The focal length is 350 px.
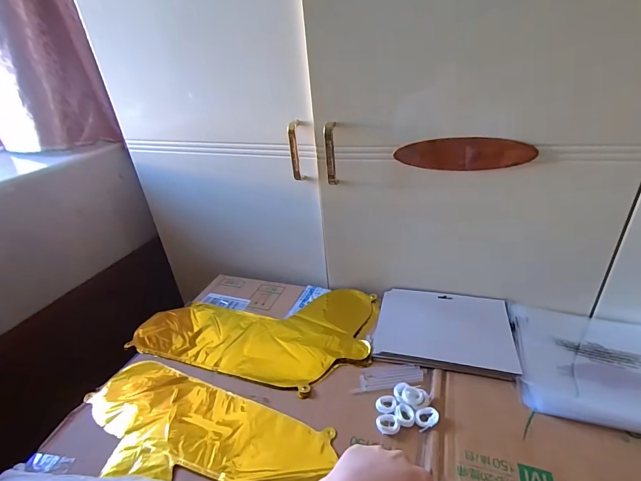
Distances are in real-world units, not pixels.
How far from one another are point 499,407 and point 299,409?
10.37 inches

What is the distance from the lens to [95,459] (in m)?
0.444

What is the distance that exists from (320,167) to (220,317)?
335mm

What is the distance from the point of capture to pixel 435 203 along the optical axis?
66.9 centimetres

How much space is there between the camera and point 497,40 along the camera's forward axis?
0.639m

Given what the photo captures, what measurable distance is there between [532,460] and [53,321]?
3.164ft

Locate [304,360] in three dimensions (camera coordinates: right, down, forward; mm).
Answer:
(-25, 187, 545)

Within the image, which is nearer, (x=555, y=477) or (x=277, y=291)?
(x=555, y=477)

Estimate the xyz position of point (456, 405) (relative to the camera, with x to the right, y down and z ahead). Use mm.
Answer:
(181, 219, 463)

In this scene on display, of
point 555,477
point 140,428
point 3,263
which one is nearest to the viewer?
point 555,477

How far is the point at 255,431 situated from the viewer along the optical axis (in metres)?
0.449

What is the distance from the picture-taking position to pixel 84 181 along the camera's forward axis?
35.78 inches

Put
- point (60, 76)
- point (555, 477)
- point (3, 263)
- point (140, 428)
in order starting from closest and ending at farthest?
point (555, 477) < point (140, 428) < point (3, 263) < point (60, 76)

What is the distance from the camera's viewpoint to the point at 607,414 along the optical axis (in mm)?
437

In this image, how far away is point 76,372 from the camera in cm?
87.4

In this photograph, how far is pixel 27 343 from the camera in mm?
764

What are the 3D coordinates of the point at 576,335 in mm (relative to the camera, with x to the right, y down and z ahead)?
(410, 151, 558)

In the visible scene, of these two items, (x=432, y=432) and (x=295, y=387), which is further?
(x=295, y=387)

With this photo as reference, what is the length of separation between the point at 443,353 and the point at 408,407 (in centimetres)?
11.5

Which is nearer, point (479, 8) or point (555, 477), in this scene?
point (555, 477)

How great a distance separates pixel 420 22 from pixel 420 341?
0.587 metres

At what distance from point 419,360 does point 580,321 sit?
0.302m

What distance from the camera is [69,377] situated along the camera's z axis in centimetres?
85.5
